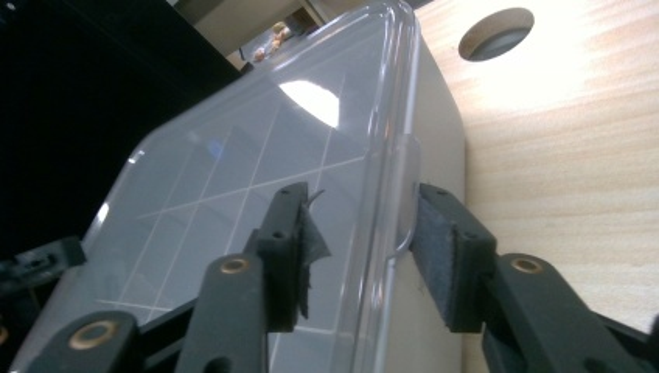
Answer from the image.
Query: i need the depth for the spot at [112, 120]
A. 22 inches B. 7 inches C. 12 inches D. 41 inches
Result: D
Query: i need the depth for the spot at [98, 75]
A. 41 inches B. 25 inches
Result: A
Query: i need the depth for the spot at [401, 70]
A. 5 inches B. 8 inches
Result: A
